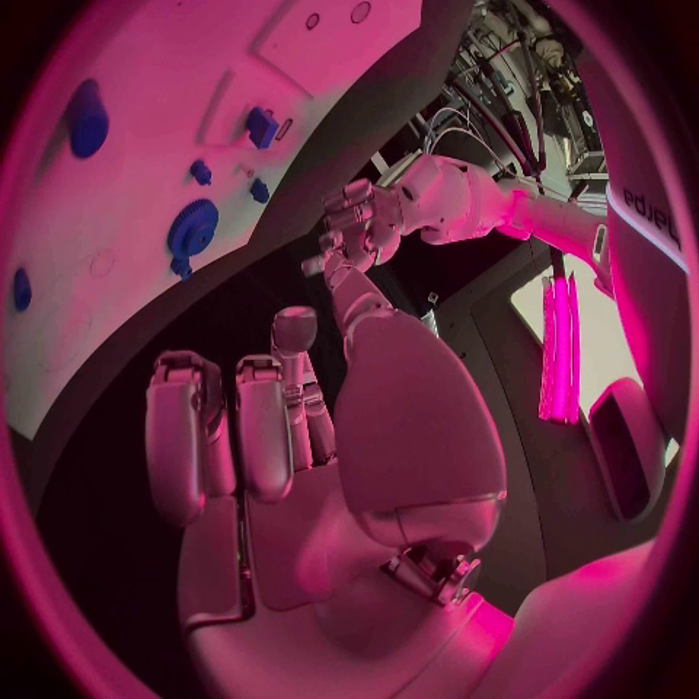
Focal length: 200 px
Operator: Depth of the point at 257,203 from the viewer?
Robot: 252mm
Operator: how far away is the point at 182,254 from the point at 415,149
Robot: 1659mm
Operator: Camera distance of the point at 415,149?
Robot: 1140mm
Operator: Which is farther out, the point at 463,294 or the point at 487,363?
Robot: the point at 463,294
Operator: Checking: how far is the point at 182,254 from my camera right now?
Robot: 161mm
Operator: In terms of depth, which comes first from the camera: the point at 278,136 or the point at 501,322?
Robot: the point at 278,136
